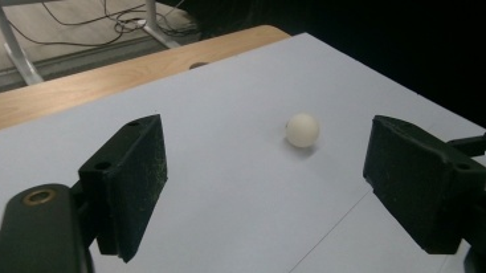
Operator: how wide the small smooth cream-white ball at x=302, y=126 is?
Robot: The small smooth cream-white ball at x=302, y=126 is approximately 3.6 cm in width.
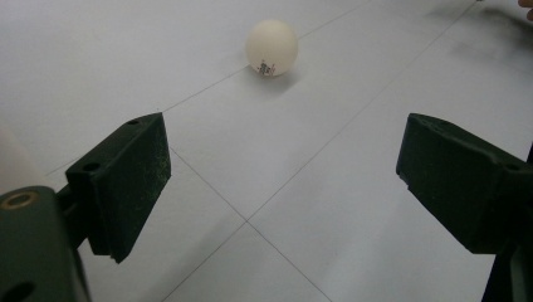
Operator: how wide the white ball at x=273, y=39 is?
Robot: The white ball at x=273, y=39 is approximately 3.7 cm in width.
